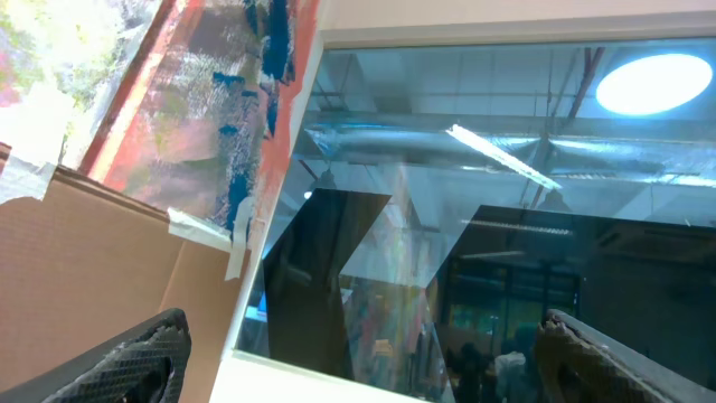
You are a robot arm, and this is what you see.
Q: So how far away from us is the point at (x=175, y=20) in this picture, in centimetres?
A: Estimated at 61.5 centimetres.
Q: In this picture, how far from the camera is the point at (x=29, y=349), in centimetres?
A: Around 44.7 centimetres.
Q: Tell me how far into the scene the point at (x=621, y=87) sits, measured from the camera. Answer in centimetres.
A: 84.2 centimetres, roughly.
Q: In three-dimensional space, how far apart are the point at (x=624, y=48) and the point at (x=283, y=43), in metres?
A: About 0.843 metres.
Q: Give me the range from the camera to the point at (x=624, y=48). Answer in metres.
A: Estimated at 0.878 metres.
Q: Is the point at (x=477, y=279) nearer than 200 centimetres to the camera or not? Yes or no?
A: yes
